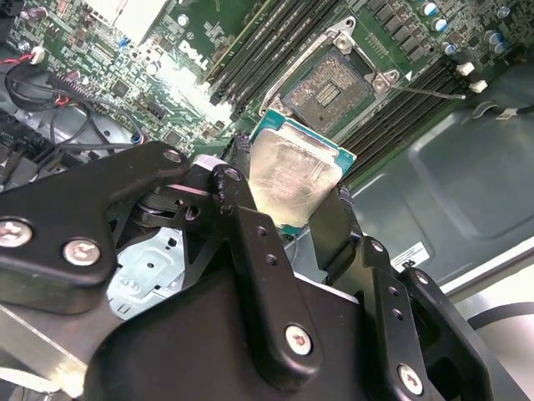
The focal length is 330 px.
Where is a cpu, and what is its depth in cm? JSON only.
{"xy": [292, 175], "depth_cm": 14.6}
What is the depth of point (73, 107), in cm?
29.1
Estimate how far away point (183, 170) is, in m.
0.103
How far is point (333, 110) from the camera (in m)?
0.281
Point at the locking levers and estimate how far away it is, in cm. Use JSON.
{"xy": [430, 91], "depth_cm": 27.0}
